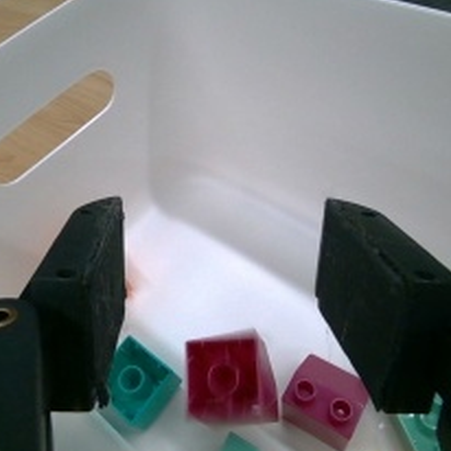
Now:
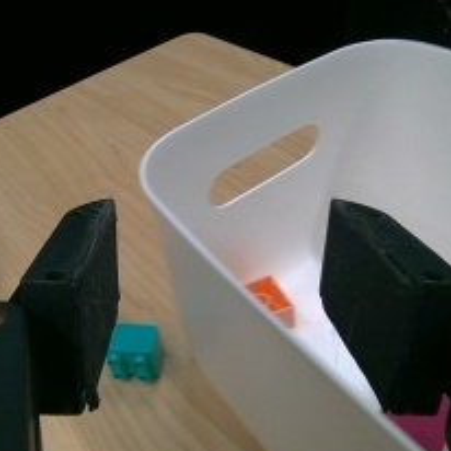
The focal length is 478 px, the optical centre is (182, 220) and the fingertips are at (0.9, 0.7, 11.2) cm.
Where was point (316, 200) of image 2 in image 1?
[140, 150]
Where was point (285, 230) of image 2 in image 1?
[112, 188]
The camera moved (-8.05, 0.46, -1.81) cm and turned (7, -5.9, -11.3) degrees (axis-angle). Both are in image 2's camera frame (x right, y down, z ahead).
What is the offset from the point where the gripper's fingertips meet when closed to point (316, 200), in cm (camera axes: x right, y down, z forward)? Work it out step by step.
In image 1: (140, 150)
Lens distortion: small
With the camera's turn undone = (140, 150) rotated by (-7, 5.9, 11.3) degrees = (198, 207)
Disparity in x = 198 − 316 = -118 px
Pixels from centre = 198 − 182 = 16 px
Depth = (focal length × move right − pixels from centre × move ahead) / disparity = (478 × (-8.05) − 16 × (-1.81)) / (-118) = (-3847.9 − (-28.96)) / (-118) = -3818.94 / (-118) = 32.4 cm
Right of the camera = (x − centre x) × depth / focal length = (316 − 182) × 32.4 / 478 = 9.1 cm
Down from the camera = (y − centre y) × depth / focal length = (200 − 220) × 32.4 / 478 = -1.4 cm
Offset = (right, down, depth) − fingertips = (9.1, -1.4, 32.4) − (0.9, 0.7, 11.2) = (8.2, -2.1, 21.2) cm
Between the fingers? no
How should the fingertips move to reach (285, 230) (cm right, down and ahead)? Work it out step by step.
In image 1: (112, 188)
Lens distortion: small
With the camera's turn undone = (112, 188) rotated by (-7, 5.9, 11.3) degrees = (163, 238)
Disparity in x = 163 − 285 = -122 px
Pixels from centre = 163 − 182 = -19 px
Depth = (focal length × move right − pixels from centre × move ahead) / disparity = (478 × (-8.05) − (-19) × (-1.81)) / (-122) = (-3847.9 − 34.39) / (-122) = -3882.29 / (-122) = 31.8 cm
Right of the camera = (x − centre x) × depth / focal length = (285 − 182) × 31.8 / 478 = 6.9 cm
Down from the camera = (y − centre y) × depth / focal length = (230 − 220) × 31.8 / 478 = 0.7 cm
Offset = (right, down, depth) − fingertips = (6.9, 0.7, 31.8) − (0.9, 0.7, 11.2) = (6.0, 0.0, 20.6) cm
Between the fingers? no
